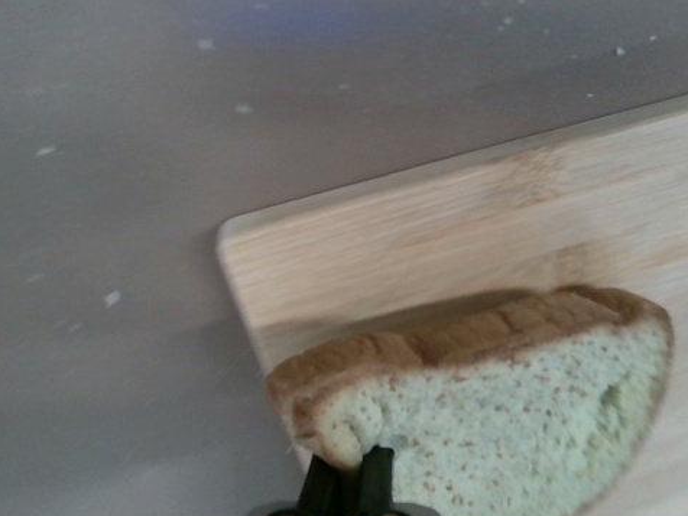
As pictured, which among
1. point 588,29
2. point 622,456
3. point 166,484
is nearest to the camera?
point 588,29

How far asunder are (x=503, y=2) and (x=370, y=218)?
7.4cm

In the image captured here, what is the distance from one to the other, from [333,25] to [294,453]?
156 millimetres

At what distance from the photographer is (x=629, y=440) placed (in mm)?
190

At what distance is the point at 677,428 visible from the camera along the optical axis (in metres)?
0.23

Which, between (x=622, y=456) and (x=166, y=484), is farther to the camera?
(x=166, y=484)

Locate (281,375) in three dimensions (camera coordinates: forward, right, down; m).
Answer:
(0.152, -0.017, 0.032)

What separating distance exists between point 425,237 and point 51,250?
11.2 cm

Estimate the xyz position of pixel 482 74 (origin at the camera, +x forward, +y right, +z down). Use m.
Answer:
(0.169, 0.042, -0.056)

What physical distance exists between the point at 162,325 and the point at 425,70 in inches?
4.60

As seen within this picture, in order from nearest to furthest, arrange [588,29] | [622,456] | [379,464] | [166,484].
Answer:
1. [379,464]
2. [588,29]
3. [622,456]
4. [166,484]

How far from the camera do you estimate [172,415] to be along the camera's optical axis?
205 millimetres

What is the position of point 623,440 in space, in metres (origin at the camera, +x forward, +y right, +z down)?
(0.190, 0.100, 0.065)

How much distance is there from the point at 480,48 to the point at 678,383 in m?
0.16

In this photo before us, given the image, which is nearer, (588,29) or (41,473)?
(588,29)

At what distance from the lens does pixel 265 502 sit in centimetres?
23.0

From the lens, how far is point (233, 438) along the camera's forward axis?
21.3 cm

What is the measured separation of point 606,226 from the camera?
0.596 feet

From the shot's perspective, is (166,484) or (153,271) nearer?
(153,271)

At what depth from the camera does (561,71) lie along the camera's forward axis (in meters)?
0.17

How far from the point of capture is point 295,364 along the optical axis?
0.15 m

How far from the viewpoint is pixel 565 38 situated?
0.550 ft

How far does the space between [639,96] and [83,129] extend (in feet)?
0.56
